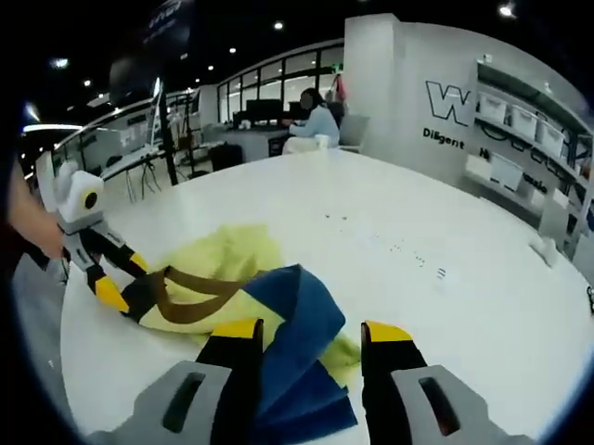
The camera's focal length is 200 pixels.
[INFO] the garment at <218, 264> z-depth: 21.1 cm
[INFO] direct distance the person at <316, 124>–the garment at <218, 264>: 195.3 cm
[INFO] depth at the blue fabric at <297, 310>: 11.2 cm
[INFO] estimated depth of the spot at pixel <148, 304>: 15.5 cm
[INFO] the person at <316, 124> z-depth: 178.7 cm
